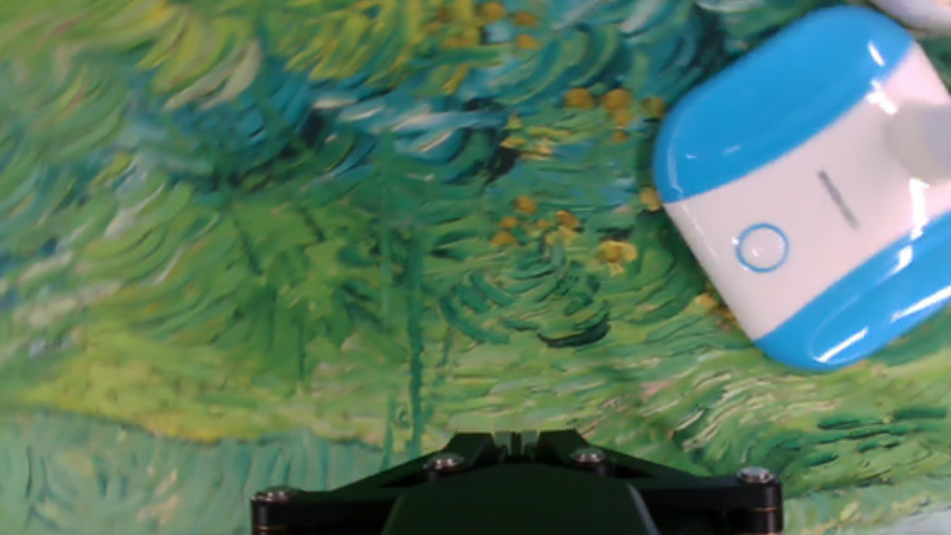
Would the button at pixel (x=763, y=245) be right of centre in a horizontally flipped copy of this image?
No
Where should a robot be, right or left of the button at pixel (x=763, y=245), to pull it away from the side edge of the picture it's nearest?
Left
